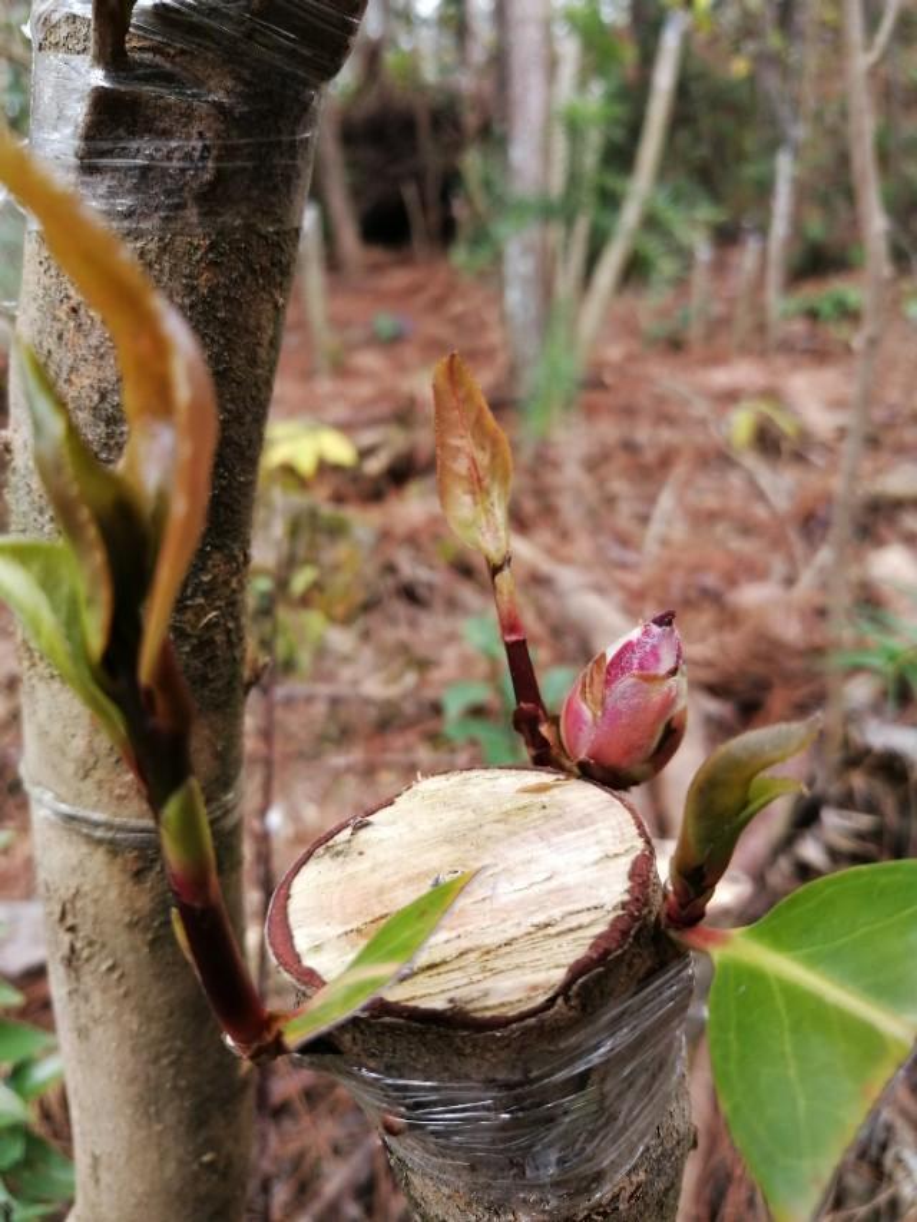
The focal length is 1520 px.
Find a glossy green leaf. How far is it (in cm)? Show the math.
Position in the image: (88, 510)
Edges: (25, 347), (136, 645)
Size in the image = sqrt((136 - 25)^2 + (645 - 347)^2) = 318 px
Real size ≈ 2.9 cm
Distance from the camera = focal length * real size / size in the image = 1520 * 2.9 / 318 = 13.9 cm
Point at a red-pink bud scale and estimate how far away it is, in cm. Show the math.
Position in the image: (629, 706)
Edges: (596, 780), (671, 612)
Size in the image = sqrt((671 - 596)^2 + (780 - 612)^2) = 184 px
Real size ≈ 2.3 cm
Distance from the camera = focal length * real size / size in the image = 1520 * 2.3 / 184 = 19.0 cm
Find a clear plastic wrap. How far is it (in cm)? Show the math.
Position in the image: (545, 1105)
Edges: (396, 1153), (682, 1059)
Size in the image = sqrt((682 - 396)^2 + (1153 - 1059)^2) = 301 px
Real size ≈ 3.6 cm
Distance from the camera = focal length * real size / size in the image = 1520 * 3.6 / 301 = 18.2 cm
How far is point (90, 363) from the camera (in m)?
0.189
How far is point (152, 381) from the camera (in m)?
0.131
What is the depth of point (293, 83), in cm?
18.5
